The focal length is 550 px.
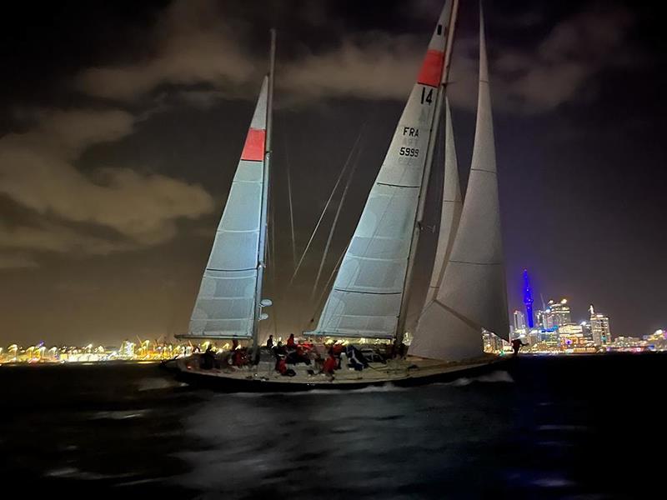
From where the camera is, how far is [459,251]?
927 inches

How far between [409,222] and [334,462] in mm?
13985

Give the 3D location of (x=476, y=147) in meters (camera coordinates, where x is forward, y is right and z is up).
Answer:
(24.77, 6.48, 4.63)

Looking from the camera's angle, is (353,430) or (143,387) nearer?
(353,430)

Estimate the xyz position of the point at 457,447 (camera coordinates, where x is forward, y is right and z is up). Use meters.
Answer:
(14.78, 3.35, -5.33)

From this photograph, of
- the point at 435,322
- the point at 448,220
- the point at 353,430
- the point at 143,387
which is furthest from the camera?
the point at 143,387

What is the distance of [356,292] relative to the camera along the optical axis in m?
24.5

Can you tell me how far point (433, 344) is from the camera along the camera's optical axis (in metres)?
22.9

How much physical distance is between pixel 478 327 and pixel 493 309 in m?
1.02

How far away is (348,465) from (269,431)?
4.97 m

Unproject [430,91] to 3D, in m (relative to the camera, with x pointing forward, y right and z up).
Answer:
(25.69, 4.56, 7.46)

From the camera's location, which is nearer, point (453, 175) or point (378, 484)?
point (378, 484)

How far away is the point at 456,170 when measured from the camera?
28.7 meters

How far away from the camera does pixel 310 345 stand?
24156 mm

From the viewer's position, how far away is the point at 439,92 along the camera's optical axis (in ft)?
82.9

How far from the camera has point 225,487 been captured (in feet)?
36.6

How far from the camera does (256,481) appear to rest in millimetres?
11703

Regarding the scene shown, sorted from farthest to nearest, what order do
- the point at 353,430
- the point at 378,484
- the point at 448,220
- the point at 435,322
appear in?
the point at 448,220
the point at 435,322
the point at 353,430
the point at 378,484

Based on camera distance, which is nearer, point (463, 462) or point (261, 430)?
point (463, 462)

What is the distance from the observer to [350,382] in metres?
21.0

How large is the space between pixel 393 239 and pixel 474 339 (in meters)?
5.70

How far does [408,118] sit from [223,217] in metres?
10.3

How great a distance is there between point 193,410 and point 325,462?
12.0 meters
